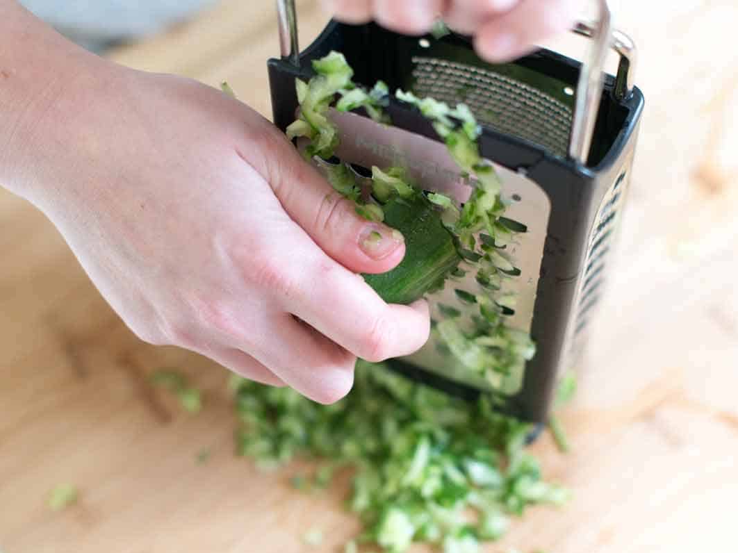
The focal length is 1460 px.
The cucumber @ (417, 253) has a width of 3.8 cm.
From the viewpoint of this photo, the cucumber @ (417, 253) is 51.1 cm away.
